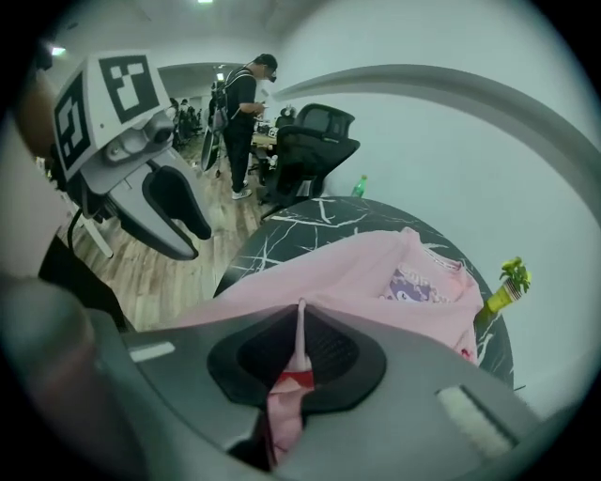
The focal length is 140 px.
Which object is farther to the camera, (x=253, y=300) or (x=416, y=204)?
(x=416, y=204)

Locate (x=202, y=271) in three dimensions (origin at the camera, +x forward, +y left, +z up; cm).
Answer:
(86.1, 72.5, -24.4)

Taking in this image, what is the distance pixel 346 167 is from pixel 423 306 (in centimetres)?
131.8

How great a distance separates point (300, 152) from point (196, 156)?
3383mm

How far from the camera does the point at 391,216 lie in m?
0.43

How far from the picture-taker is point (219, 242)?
1089mm

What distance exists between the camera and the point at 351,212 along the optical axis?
37.8 cm

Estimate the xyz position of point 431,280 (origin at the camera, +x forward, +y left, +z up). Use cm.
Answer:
(23.8, -27.2, -9.3)

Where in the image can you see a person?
(245, 104)

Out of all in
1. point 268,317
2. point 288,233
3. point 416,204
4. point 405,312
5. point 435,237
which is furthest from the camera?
point 416,204

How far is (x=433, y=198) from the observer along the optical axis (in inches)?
25.25

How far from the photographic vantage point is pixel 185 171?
126 mm

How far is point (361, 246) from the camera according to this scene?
234 mm

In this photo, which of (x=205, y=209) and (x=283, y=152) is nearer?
(x=205, y=209)

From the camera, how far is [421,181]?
26.98 inches

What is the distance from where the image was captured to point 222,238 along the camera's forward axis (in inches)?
44.54

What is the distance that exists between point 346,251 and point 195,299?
3.174ft

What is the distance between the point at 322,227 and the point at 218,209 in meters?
1.52
